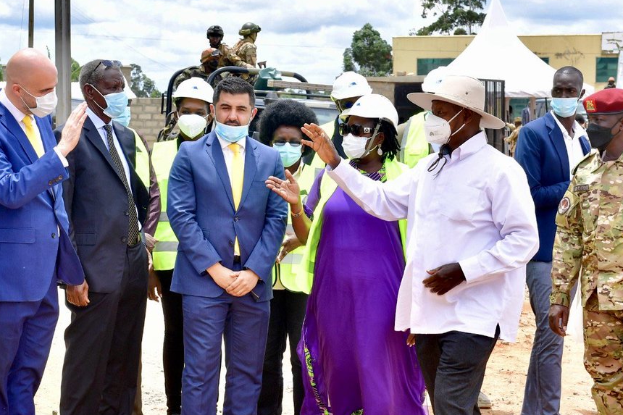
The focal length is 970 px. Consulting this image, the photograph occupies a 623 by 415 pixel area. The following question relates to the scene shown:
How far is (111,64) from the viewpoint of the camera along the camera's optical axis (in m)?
5.97

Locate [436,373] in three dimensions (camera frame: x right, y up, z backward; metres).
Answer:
(0.63, -0.83, -4.91)

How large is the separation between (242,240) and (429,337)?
1371mm

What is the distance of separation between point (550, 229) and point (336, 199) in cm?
173

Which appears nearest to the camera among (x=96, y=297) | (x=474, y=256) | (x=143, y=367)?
(x=474, y=256)

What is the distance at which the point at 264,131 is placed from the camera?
668 cm

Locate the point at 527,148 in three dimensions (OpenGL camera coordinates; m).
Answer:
(1.48, 0.41, -6.76)

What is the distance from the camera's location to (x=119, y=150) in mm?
5931

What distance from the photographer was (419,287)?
4.93 meters

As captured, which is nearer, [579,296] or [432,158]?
[432,158]

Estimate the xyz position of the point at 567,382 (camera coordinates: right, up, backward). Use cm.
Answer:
(223, -153, -853)

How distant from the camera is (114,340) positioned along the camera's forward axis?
6.06 m

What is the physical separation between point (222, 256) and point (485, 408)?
303 centimetres

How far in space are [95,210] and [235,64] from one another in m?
6.81

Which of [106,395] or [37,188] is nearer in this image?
[37,188]

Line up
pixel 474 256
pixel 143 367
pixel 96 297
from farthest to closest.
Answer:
pixel 143 367, pixel 96 297, pixel 474 256

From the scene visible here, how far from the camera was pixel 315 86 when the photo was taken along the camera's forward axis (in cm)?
1134

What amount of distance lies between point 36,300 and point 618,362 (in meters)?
3.23

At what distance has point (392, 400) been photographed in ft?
18.7

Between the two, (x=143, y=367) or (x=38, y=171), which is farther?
(x=143, y=367)

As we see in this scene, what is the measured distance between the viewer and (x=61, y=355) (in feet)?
28.3

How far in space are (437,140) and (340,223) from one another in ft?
3.24

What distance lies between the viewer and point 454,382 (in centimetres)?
473
